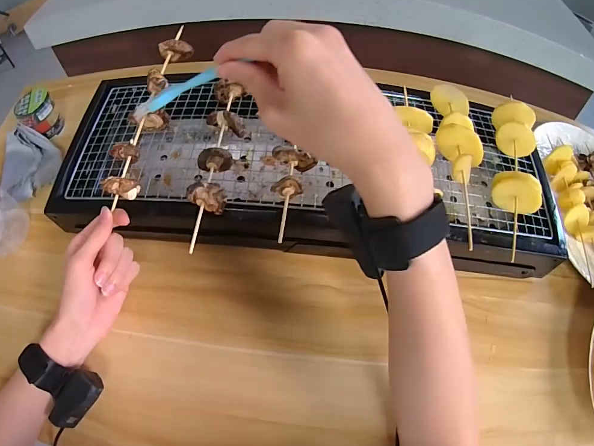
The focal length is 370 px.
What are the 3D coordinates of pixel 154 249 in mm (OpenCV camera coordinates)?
(-164, 29, 406)

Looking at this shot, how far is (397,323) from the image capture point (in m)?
0.248

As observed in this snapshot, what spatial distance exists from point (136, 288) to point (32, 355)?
0.142 m

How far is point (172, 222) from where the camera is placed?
0.380m

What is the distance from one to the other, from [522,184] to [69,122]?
0.661 metres

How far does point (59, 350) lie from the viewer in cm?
29.3

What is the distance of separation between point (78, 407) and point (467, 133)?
1.586 ft

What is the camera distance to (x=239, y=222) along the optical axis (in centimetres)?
35.5

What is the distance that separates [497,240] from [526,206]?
0.170 feet

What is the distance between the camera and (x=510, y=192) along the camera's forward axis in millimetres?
348

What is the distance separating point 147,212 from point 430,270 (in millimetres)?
291

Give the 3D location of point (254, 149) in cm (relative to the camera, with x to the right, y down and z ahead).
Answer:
(-5.1, -9.3, 45.8)

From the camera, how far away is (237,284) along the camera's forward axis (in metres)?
0.384

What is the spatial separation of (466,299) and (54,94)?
2.364ft

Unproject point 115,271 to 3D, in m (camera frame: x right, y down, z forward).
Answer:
(-0.171, 0.044, 0.319)

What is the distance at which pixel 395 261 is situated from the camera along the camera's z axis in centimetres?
21.8

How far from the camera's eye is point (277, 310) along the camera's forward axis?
36.7 cm

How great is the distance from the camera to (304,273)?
38.9 cm
